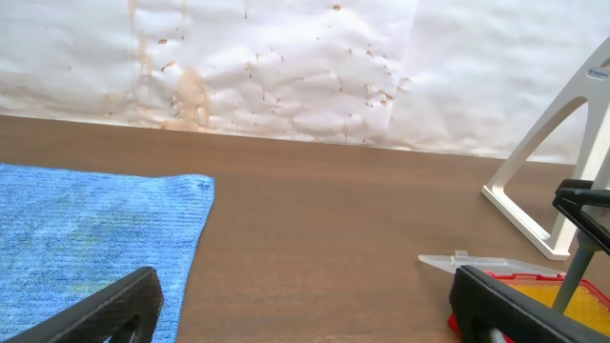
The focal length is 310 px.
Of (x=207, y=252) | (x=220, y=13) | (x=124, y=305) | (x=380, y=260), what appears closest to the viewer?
(x=124, y=305)

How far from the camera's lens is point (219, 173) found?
0.48 m

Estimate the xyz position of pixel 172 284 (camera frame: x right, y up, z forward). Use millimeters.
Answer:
(-118, -105, 288)

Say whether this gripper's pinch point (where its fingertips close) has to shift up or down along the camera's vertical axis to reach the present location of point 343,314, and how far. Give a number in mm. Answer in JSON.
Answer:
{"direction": "down", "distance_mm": 98}

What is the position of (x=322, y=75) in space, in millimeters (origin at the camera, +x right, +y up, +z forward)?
(45, 183, 582)

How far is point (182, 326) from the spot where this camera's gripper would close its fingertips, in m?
0.21

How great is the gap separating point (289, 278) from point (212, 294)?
0.255ft

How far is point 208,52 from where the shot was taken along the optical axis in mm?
546

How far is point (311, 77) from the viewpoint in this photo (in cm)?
58.1

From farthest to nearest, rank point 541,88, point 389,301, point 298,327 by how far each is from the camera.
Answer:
point 541,88, point 389,301, point 298,327

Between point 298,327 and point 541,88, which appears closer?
point 298,327

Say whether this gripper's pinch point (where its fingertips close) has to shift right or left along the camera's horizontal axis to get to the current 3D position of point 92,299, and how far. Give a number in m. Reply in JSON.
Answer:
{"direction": "left", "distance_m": 0.052}

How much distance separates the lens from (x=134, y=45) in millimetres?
529

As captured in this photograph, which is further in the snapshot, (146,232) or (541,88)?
(541,88)

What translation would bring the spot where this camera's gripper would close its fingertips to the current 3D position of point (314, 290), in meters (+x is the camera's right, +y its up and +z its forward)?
(0.015, -0.082, 0.214)

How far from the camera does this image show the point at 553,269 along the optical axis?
39.0cm

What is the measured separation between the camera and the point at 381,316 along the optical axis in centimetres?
29.3

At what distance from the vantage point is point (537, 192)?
0.57m

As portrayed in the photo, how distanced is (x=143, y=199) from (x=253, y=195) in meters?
0.14

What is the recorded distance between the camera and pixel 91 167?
0.45m

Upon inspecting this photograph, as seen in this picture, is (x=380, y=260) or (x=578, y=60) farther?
(x=578, y=60)

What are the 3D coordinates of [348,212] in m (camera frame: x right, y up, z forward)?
(0.069, -0.056, 0.435)

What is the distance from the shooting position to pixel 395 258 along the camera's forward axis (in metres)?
0.37

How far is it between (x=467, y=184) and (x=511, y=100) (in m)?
0.24

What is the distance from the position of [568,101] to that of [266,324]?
46.0cm

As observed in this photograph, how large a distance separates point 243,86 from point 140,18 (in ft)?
0.65

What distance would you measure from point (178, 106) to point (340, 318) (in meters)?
0.48
